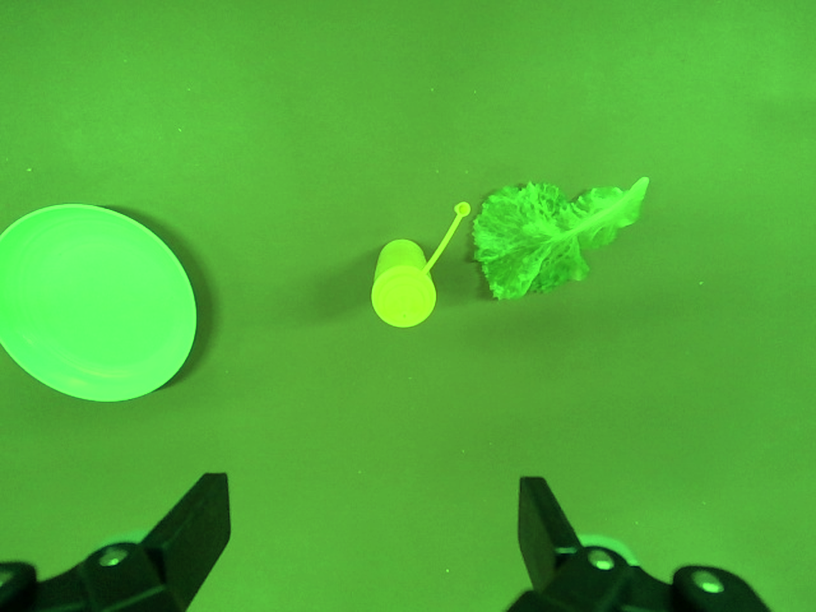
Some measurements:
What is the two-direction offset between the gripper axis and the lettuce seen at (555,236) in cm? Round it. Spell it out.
Right: fifteen centimetres, up: nine centimetres.
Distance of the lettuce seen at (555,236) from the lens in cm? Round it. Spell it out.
Forty-eight centimetres.
